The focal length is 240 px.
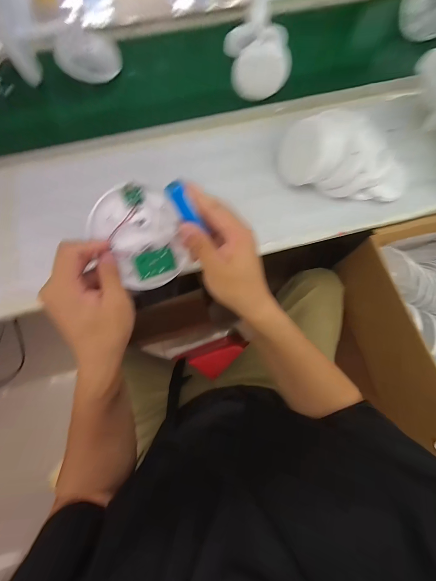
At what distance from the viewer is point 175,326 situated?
0.926 m

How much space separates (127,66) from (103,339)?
0.695 m

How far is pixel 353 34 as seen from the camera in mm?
725

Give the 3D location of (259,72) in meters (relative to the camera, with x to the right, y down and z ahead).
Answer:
(0.088, -0.462, 0.517)

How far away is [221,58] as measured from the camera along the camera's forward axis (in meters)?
0.635

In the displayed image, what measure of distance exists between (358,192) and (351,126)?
118mm

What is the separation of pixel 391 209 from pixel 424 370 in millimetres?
328

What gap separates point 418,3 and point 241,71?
19.45 inches

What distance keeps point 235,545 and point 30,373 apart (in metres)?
1.415

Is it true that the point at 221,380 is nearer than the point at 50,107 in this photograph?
Yes

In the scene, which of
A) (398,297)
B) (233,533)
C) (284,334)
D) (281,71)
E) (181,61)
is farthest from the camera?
(181,61)

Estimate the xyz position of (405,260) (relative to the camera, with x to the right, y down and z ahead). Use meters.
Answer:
(0.386, -0.063, 0.505)

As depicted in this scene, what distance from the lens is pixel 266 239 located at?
65.5cm

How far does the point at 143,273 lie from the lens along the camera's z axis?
0.267m

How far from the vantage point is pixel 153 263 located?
10.59 inches

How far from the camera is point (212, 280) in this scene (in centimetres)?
26.3

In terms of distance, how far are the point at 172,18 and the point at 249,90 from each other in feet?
0.931

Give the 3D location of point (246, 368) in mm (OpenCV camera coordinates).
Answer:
(67, 182, 572)

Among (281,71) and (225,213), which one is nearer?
(225,213)

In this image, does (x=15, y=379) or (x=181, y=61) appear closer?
(x=181, y=61)

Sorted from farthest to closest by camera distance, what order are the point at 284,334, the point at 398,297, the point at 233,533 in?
the point at 398,297 → the point at 284,334 → the point at 233,533

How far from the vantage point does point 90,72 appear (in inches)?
22.10

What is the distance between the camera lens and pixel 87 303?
0.219 m
